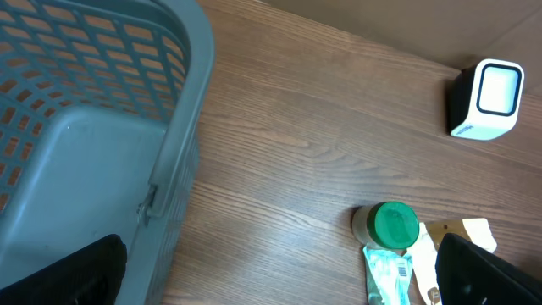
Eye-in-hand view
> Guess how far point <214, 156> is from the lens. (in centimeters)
Approx. 46.1 cm
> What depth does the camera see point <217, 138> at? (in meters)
Approx. 0.469 m
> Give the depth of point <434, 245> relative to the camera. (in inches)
Approx. 17.6 in
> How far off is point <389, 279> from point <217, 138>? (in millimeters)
Approx. 351 mm
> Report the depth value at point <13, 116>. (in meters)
Approx. 0.342 m
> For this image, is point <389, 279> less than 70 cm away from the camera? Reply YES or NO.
YES
